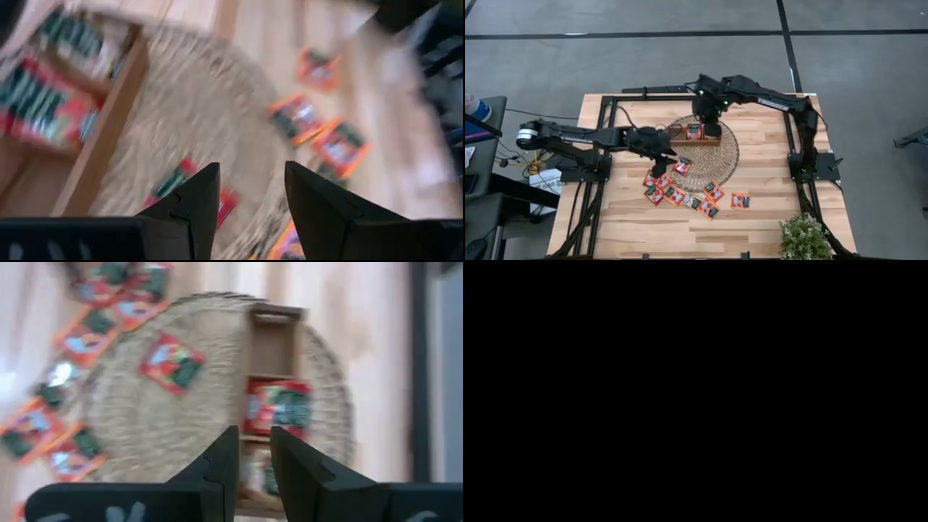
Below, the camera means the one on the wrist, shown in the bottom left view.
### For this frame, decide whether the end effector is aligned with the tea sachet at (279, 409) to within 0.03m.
Nope

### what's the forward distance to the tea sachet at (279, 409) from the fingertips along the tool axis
163mm

